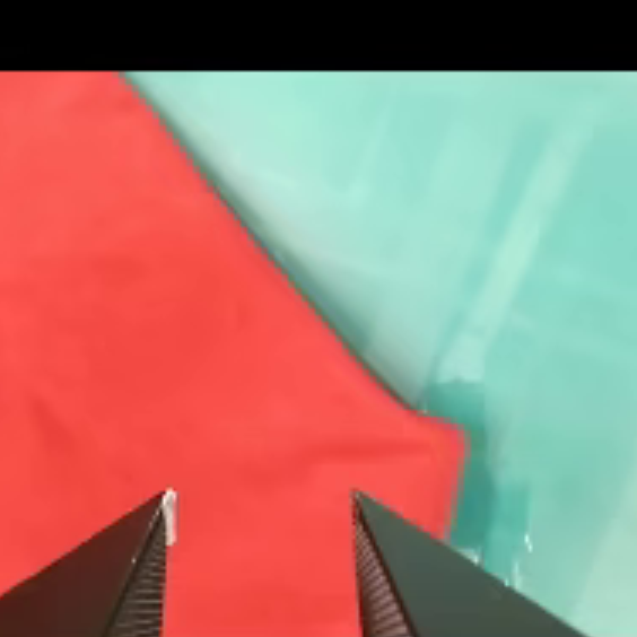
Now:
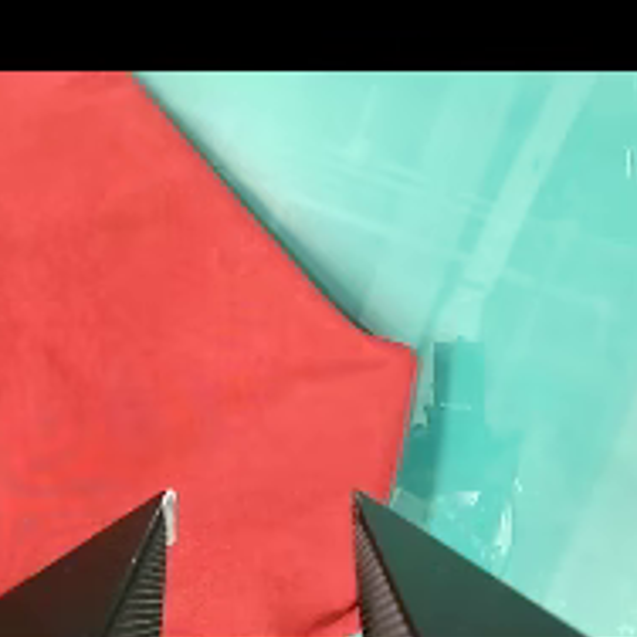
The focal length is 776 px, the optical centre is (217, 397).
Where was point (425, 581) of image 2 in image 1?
on the gripper
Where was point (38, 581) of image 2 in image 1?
on the gripper
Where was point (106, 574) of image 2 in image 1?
on the gripper
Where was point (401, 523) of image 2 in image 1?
on the gripper
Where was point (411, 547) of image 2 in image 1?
on the gripper
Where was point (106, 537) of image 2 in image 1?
on the gripper
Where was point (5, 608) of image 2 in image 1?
on the gripper
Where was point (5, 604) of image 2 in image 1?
on the gripper
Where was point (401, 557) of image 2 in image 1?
on the gripper
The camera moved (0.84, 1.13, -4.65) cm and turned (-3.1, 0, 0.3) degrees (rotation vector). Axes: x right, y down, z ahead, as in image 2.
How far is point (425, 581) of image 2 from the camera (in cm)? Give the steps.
Same point in image 1: it moves with the camera, so can't triangulate
Estimated depth ~ 12.0 cm
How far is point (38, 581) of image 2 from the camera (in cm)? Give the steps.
Same point in image 1: it moves with the camera, so can't triangulate
Estimated depth ~ 12.3 cm
